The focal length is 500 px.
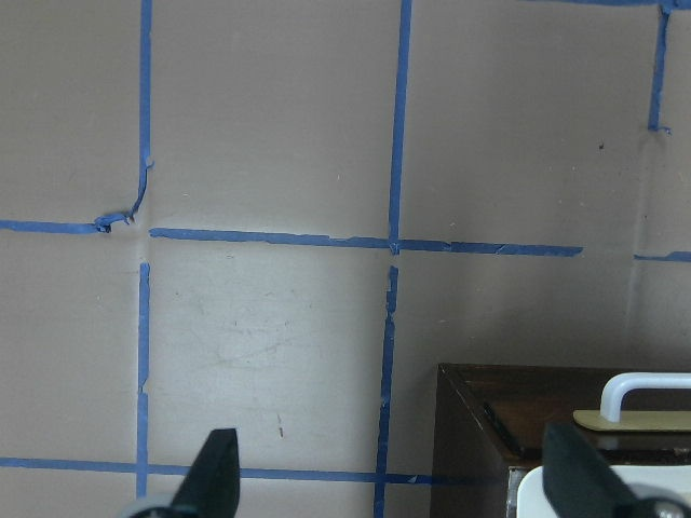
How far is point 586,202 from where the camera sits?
19.10 inches

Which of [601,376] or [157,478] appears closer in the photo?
[601,376]

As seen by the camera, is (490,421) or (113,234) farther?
(113,234)

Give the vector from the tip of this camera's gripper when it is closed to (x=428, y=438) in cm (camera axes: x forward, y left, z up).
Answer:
(34.5, -6.8, -12.2)

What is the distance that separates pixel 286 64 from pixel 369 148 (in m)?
0.110

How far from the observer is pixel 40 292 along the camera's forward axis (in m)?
0.487

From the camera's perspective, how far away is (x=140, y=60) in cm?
46.8

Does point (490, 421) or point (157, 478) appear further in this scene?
point (157, 478)

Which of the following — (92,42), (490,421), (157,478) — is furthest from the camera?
(157,478)

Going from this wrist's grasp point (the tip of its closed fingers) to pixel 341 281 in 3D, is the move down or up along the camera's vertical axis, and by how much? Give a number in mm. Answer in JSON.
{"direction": "up", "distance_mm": 38}

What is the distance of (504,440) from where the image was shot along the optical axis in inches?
13.04

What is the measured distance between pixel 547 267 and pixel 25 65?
53.3 cm

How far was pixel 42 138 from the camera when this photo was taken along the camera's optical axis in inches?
18.64

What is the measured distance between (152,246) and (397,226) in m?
0.238

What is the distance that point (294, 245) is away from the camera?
486mm

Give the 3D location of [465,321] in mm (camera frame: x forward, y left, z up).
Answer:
(495, -116, -60)

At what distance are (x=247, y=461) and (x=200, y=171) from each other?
0.292 m

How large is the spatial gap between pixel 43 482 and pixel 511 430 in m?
0.464

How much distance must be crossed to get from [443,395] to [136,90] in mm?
406

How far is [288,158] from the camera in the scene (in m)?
0.478

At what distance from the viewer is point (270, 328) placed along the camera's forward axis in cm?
49.3

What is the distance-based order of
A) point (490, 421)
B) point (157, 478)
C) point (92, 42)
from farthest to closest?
point (157, 478) > point (92, 42) > point (490, 421)

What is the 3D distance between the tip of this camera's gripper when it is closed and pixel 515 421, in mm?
226

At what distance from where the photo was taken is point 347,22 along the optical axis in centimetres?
46.7

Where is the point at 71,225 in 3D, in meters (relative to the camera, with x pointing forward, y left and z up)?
(0.481, 0.266, 0.035)

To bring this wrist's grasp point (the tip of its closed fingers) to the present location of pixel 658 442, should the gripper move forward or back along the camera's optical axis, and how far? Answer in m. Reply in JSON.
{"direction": "forward", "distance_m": 0.167}

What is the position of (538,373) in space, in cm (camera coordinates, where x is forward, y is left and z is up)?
(47.4, -18.0, -10.7)
